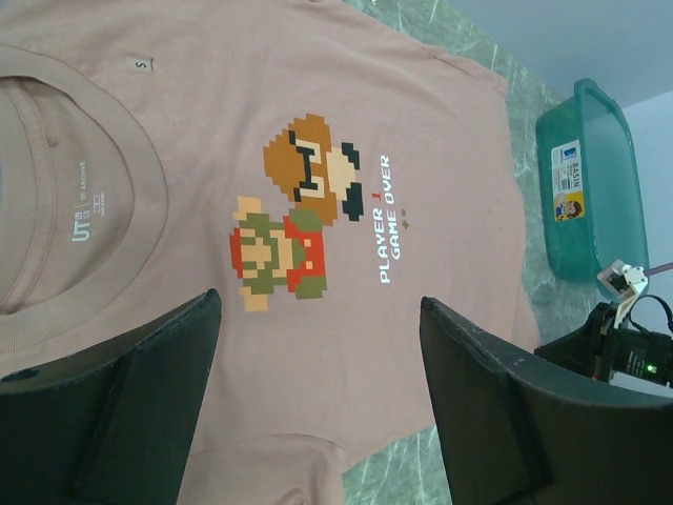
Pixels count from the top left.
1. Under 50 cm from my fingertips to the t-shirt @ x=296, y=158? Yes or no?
Yes.
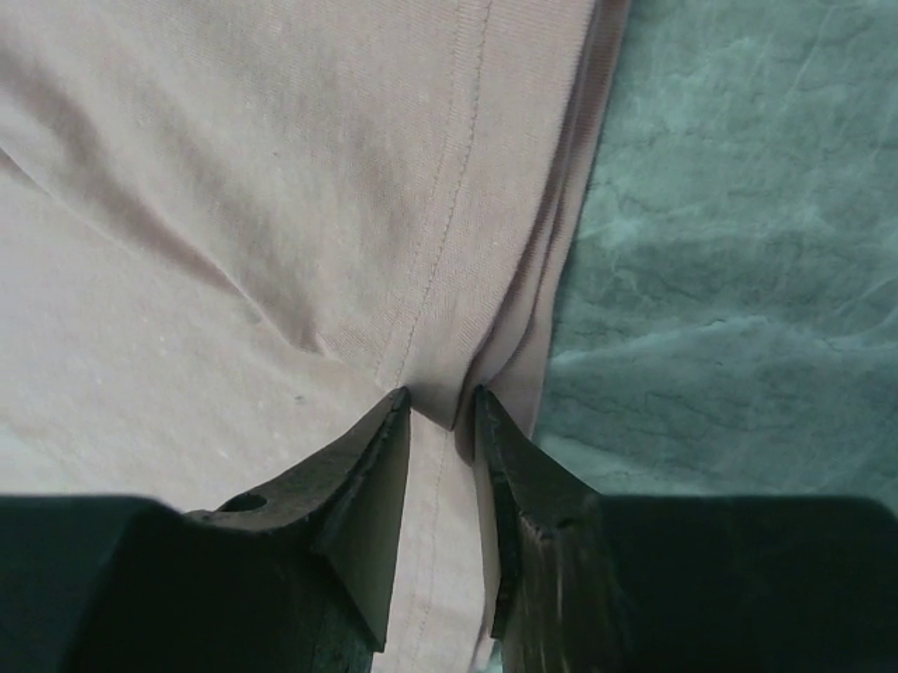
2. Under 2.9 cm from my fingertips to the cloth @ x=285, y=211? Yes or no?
No.
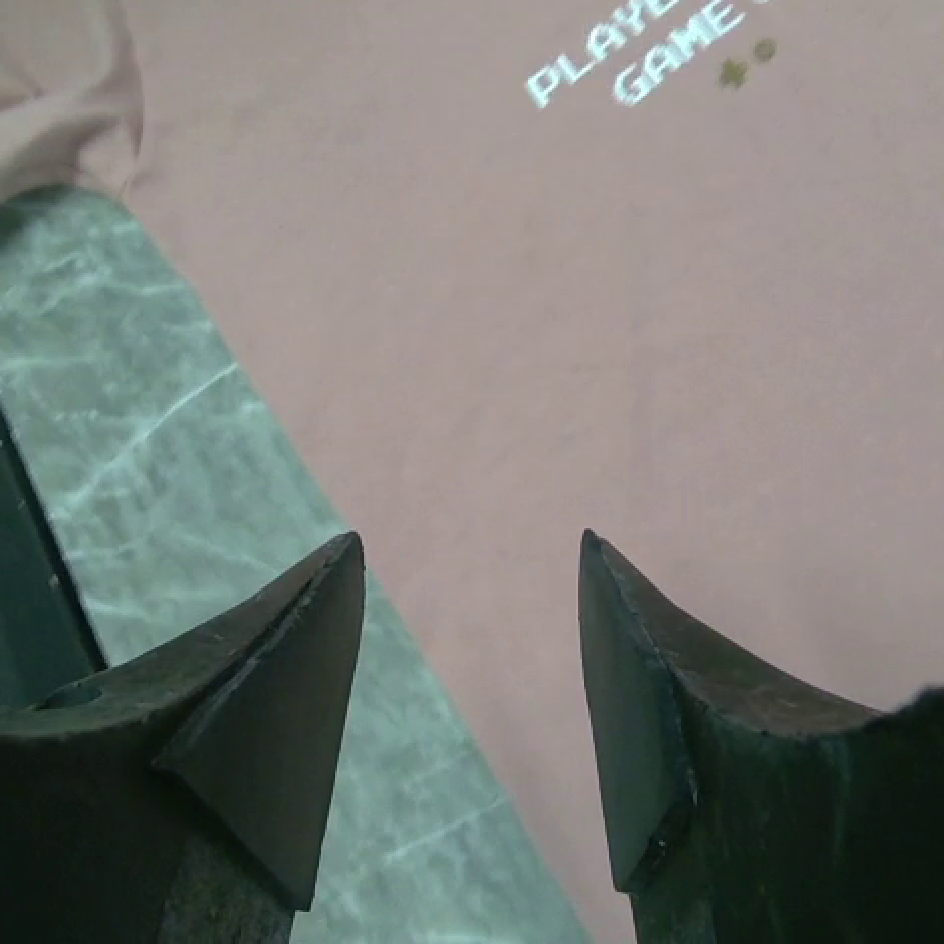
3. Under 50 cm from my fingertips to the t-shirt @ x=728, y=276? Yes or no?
Yes.
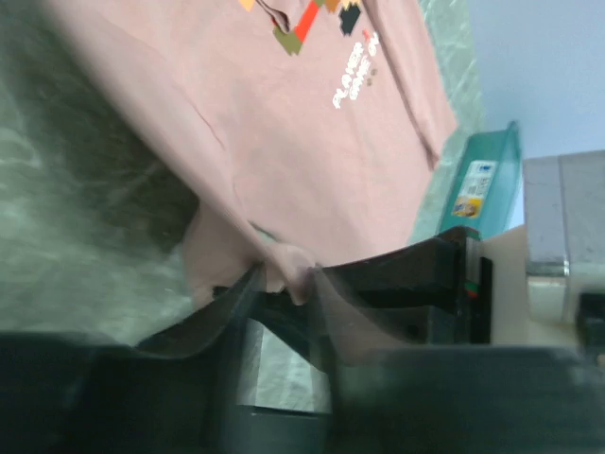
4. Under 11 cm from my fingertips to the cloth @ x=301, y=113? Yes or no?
No.
